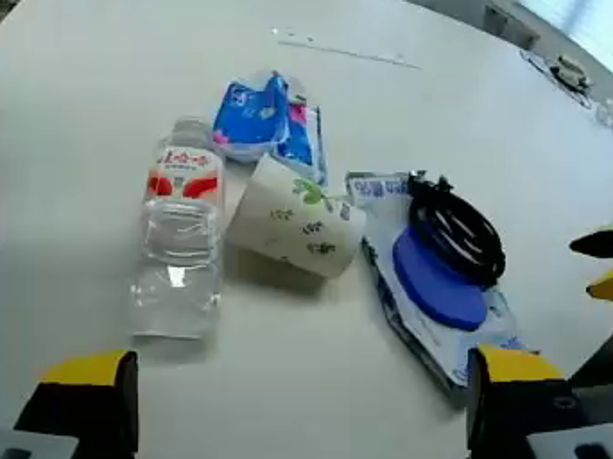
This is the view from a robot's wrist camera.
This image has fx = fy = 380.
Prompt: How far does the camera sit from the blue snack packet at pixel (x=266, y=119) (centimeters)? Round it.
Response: Around 37 cm.

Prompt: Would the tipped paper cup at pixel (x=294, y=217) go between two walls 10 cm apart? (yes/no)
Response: Yes

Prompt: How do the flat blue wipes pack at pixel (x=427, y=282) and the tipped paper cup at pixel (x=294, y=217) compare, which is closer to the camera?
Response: The tipped paper cup, I think.

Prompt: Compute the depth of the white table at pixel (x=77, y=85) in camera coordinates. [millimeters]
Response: The depth is 338 mm.

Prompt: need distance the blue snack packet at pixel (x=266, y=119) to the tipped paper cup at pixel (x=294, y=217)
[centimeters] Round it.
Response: It's about 17 cm.

